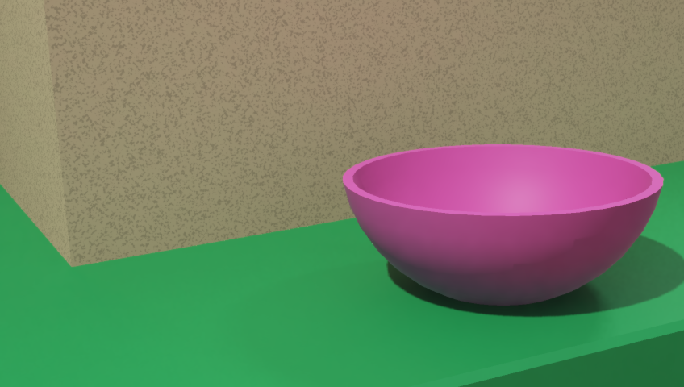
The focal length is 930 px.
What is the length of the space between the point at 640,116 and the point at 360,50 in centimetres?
14.9

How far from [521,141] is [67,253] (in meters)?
0.189

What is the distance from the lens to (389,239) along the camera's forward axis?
0.253 metres

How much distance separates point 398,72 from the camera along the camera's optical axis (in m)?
0.356

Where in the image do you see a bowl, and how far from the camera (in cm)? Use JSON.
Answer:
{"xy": [502, 241], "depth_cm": 23.5}

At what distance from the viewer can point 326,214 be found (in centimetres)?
35.3

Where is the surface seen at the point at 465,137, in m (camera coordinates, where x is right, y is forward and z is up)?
(0.050, 0.377, 0.023)

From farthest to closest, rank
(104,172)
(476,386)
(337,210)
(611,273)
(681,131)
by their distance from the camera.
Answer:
1. (681,131)
2. (337,210)
3. (104,172)
4. (611,273)
5. (476,386)

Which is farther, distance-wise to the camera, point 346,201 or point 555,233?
point 346,201

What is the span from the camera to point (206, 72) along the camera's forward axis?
319 mm

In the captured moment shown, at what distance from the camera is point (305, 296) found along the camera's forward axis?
0.277m

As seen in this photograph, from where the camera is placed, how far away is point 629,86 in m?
0.415

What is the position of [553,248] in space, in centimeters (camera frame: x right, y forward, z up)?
(5.4, 23.7, -1.4)

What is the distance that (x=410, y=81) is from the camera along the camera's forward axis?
0.359 m

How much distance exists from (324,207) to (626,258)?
4.39 inches

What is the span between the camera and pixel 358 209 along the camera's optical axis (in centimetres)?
26.2

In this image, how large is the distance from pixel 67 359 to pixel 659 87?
29.8 cm

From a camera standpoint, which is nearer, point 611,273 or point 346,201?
point 611,273
